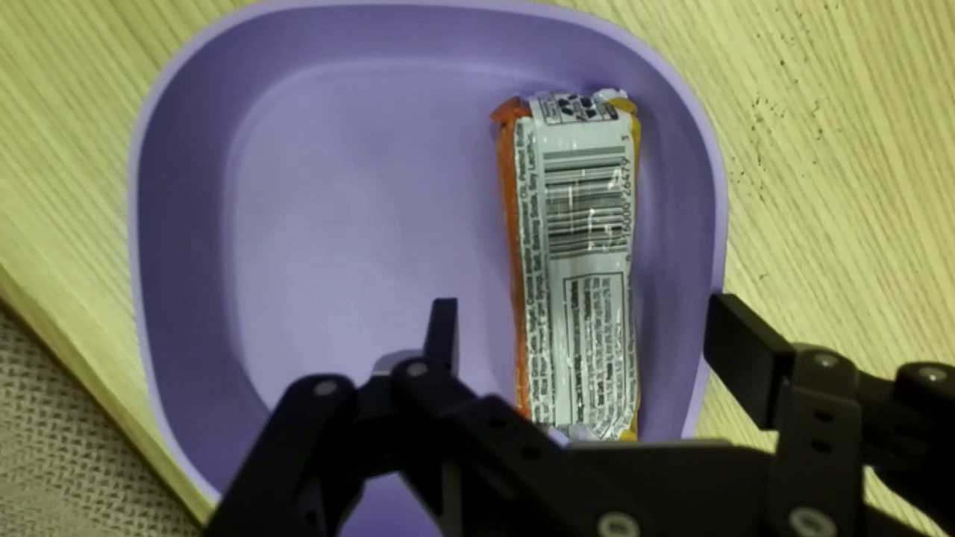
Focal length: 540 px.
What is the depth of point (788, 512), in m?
0.070
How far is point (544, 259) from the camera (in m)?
0.164
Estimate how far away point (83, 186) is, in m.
0.199
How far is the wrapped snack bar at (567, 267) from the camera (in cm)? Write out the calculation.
Real size ~ 3.6 cm
Edges: (513, 272), (631, 262)
Size in the image = sqrt((631 - 513)**2 + (272 - 262)**2) = 118 px
Depth = focal length * real size / size in the image = 540 * 3.6 / 118 = 16.5 cm
